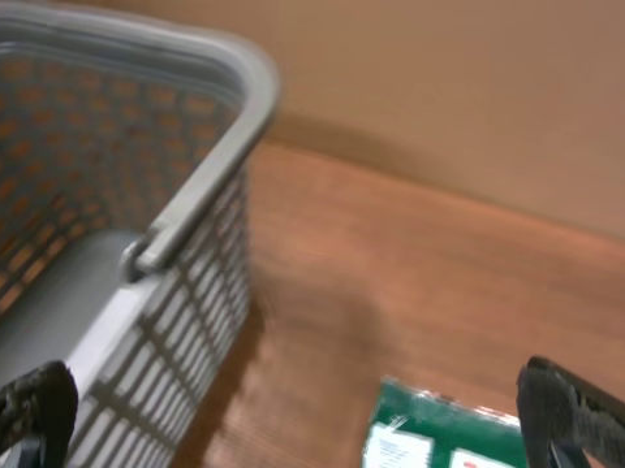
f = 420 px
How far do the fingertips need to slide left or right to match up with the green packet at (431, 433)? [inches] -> right by 4.8
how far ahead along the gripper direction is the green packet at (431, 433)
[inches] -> 7.5
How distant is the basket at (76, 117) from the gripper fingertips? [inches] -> 14.3
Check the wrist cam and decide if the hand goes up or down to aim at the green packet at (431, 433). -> down
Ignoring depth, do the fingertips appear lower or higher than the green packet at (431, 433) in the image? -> higher
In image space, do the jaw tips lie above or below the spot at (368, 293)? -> below
